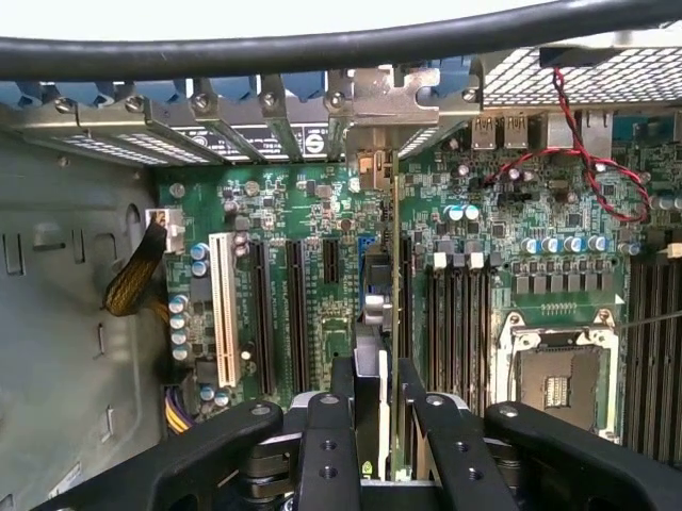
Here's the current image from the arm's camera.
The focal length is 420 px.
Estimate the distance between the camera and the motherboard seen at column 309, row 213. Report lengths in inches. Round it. 9
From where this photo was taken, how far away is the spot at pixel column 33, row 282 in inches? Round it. 6
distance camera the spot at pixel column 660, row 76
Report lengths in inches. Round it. 6
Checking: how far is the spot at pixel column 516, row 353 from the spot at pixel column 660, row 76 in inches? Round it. 6
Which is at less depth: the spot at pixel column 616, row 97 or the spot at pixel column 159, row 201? spot at pixel column 616, row 97
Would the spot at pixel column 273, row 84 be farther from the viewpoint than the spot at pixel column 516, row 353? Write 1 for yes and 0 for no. 0
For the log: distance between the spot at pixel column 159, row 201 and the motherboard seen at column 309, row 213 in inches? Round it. 3
